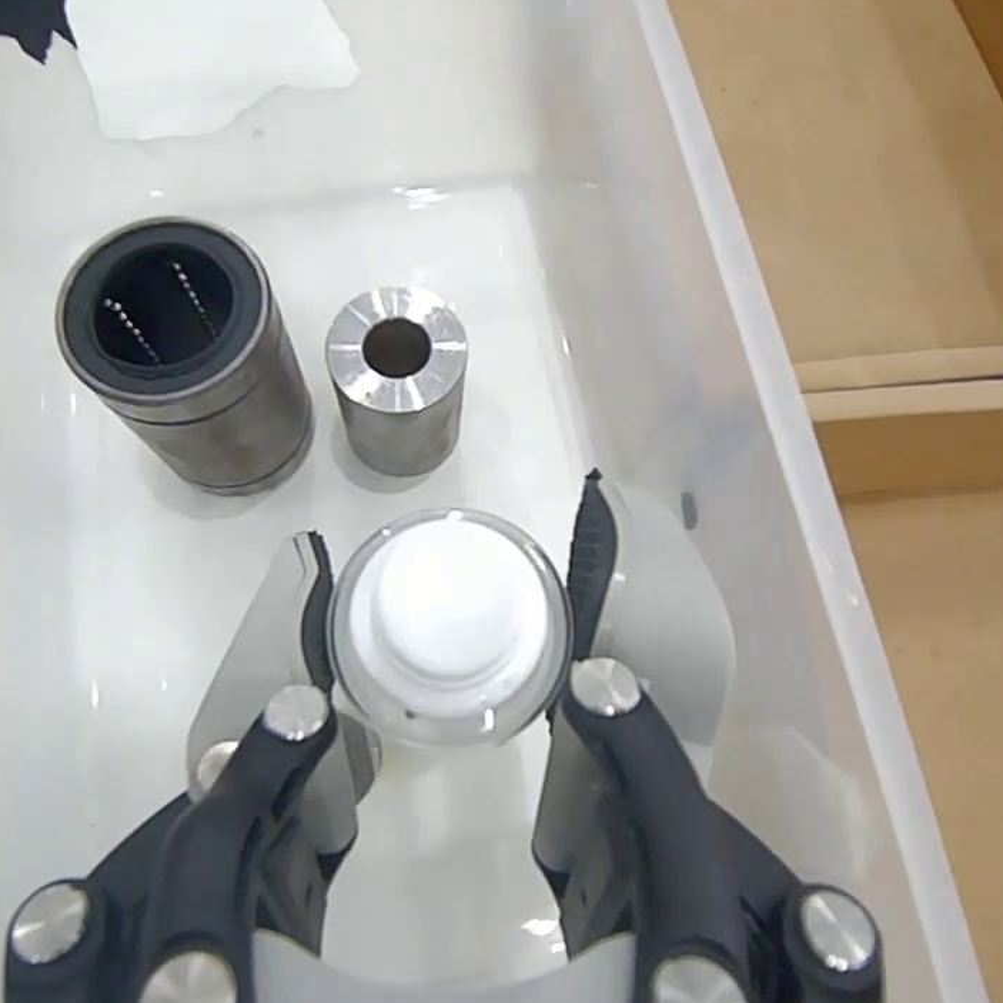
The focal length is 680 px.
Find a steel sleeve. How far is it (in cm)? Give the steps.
Location: (397, 383)
Endpoints: (331, 381), (465, 381)
Size in the image = 465 - 331 = 134 px
Actual size ≈ 3.6 cm
Depth = focal length × actual size / size in the image = 680 × 3.6 / 134 = 18.3 cm
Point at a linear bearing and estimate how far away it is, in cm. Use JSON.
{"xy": [184, 375], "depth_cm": 16.0}
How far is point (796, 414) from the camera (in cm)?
13.3
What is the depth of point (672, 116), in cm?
15.2
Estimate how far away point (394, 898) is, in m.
0.199
